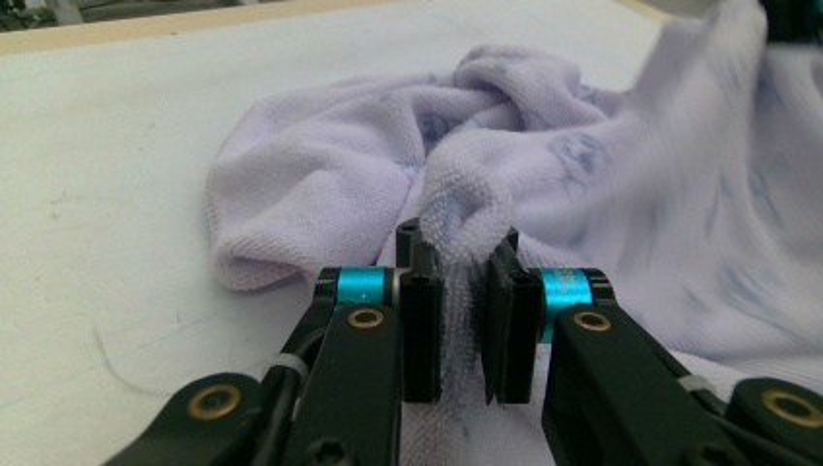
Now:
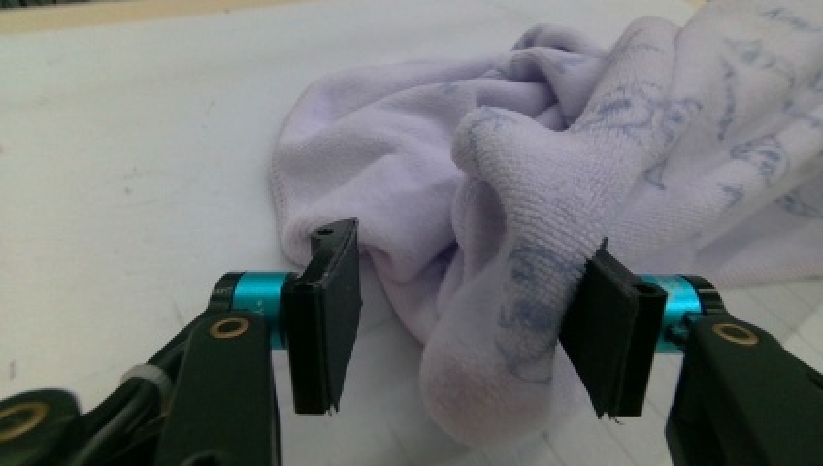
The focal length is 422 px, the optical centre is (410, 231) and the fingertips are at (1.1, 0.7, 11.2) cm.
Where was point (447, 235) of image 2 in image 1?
[376, 250]
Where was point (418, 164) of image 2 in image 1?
[347, 176]
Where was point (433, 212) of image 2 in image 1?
[363, 227]
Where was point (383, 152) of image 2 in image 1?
[313, 167]
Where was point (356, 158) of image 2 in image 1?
[287, 174]
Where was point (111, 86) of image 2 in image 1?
[45, 110]
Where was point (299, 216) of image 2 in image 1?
[225, 237]
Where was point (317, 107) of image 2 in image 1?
[258, 130]
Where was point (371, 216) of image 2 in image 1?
[294, 235]
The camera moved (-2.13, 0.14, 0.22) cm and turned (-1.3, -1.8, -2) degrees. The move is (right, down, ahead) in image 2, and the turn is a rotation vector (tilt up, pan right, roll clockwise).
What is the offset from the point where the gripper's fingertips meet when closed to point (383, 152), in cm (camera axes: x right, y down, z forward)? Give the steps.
Match in image 1: (313, 167)
Lens distortion: small
Corrected for the turn = (313, 167) rotated by (1.3, 1.8, 2) degrees = (329, 155)
Disparity in x = 329 - 383 = -54 px
Pixels from centre = 329 - 410 = -81 px
Depth = (focal length * move right - pixels from centre * move ahead) / disparity = (422 * (-2.13) - (-81) * 0.22) / (-54) = (-898.86 - (-17.82)) / (-54) = -881.04 / (-54) = 16.3 cm
Right of the camera = (x - centre x) * depth / focal length = (383 - 410) * 16.3 / 422 = -1.0 cm
Down from the camera = (y - centre y) * depth / focal length = (152 - 231) * 16.3 / 422 = -3.1 cm
From the fingertips = (right, down, depth) - fingertips = (-1.0, -3.1, 16.3) - (1.1, 0.7, 11.2) = (-2.1, -3.8, 5.1) cm
Is that point where the fingertips would close? no
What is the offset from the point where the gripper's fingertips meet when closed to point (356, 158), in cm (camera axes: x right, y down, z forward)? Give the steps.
Match in image 1: (287, 174)
Lens distortion: small
Corrected for the turn = (287, 174) rotated by (1.3, 1.8, 2) degrees = (303, 161)
Disparity in x = 303 - 356 = -53 px
Pixels from centre = 303 - 410 = -107 px
Depth = (focal length * move right - pixels from centre * move ahead) / disparity = (422 * (-2.13) - (-107) * 0.22) / (-53) = (-898.86 - (-23.54)) / (-53) = -875.32 / (-53) = 16.5 cm
Right of the camera = (x - centre x) * depth / focal length = (356 - 410) * 16.5 / 422 = -2.1 cm
Down from the camera = (y - centre y) * depth / focal length = (158 - 231) * 16.5 / 422 = -2.9 cm
From the fingertips = (right, down, depth) - fingertips = (-2.1, -2.9, 16.5) - (1.1, 0.7, 11.2) = (-3.2, -3.6, 5.3) cm
Is that point where the fingertips would close? no
